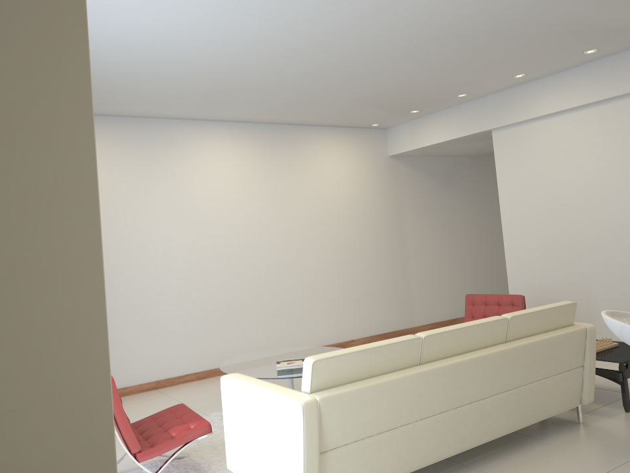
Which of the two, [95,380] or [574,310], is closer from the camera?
[95,380]

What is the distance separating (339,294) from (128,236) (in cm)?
307

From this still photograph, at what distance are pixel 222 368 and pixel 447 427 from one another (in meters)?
2.66

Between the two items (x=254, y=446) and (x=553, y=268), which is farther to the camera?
(x=553, y=268)

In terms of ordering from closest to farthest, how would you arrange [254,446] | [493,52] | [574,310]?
[254,446]
[574,310]
[493,52]

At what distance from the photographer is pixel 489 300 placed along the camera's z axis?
20.3 ft

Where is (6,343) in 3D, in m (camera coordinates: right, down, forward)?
(-0.46, 0.16, 0.88)

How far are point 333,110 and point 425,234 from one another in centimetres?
290

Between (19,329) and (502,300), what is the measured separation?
225 inches

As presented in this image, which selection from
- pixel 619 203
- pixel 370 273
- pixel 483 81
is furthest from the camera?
pixel 370 273

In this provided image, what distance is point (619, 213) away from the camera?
617 centimetres

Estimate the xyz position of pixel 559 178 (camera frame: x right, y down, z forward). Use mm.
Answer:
(2823, -669, 6721)

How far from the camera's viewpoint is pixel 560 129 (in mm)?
6657

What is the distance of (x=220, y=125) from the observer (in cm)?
747

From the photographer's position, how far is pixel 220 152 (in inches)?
294

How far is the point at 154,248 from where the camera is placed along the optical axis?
6920mm

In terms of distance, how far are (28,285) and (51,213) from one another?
0.38ft

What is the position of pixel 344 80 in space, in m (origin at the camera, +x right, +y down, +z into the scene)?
(0.31, -1.65, 6.09)

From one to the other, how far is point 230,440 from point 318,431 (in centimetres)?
90

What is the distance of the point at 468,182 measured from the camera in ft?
32.7

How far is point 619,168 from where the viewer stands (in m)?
6.12

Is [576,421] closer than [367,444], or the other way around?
[367,444]

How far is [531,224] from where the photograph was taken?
23.2ft
